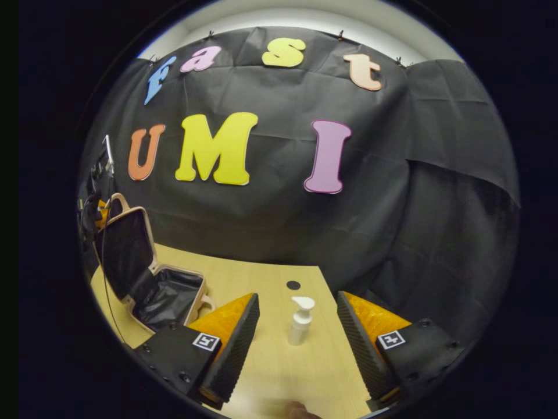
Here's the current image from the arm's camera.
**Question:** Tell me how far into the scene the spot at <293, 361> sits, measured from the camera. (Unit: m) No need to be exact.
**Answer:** 0.33 meters

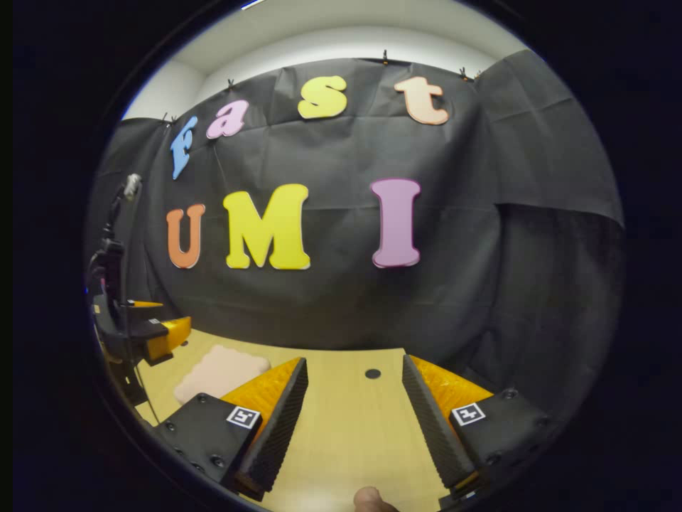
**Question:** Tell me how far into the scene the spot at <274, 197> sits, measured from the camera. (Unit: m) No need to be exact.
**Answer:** 0.77 meters

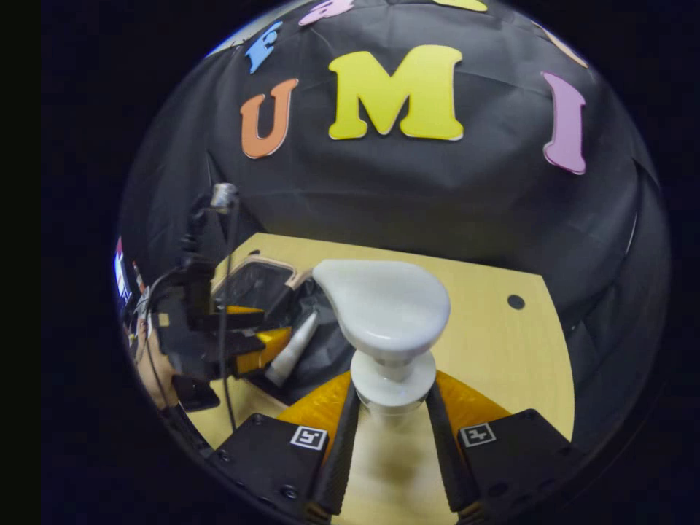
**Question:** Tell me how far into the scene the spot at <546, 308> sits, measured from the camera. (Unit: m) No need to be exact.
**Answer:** 0.43 meters

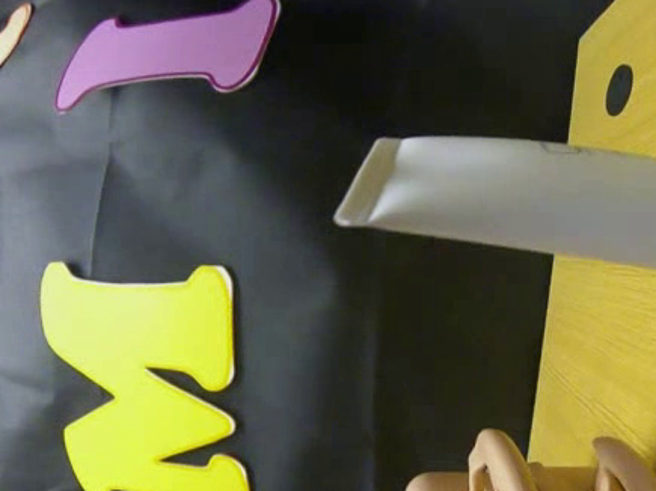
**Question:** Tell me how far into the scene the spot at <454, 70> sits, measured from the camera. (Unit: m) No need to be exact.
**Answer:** 0.50 meters

